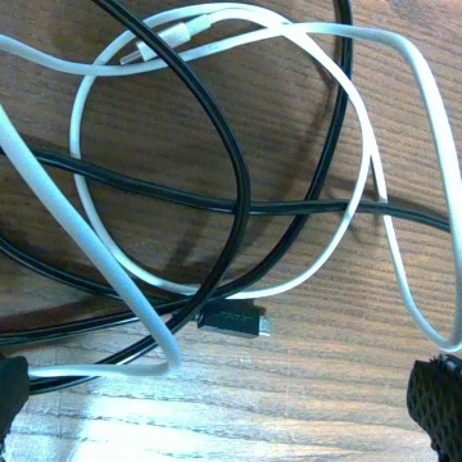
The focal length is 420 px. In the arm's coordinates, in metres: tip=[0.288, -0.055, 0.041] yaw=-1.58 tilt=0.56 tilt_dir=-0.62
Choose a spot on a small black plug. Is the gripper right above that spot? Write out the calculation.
Small black plug: pixel (231, 318)
Where the gripper would land: (181, 342)
Error right in the picture ≈ 0.020 m
Error up in the picture ≈ 0.004 m
Picture right, in the arm's axes = (cos(yaw), sin(yaw)) = (cos(-1.58), sin(-1.58)) = (-0.009, -1.000)
Picture up, in the arm's axes = (-sin(yaw), cos(yaw)) = (1.000, -0.009)
Move = error right × picture right + error up × picture up = 0.020 × (-0.009, -1.000) + 0.004 × (1.000, -0.009) = (0.004, -0.020) m
New position = tip + move = (0.288, -0.055) + (0.004, -0.020) = (0.292, -0.075) m
Distance to move = √(0.004² + (-0.020)²) = 0.02040 m
Lined up (within 0.02 m)? 0.02040 ≥ 0.02, so no
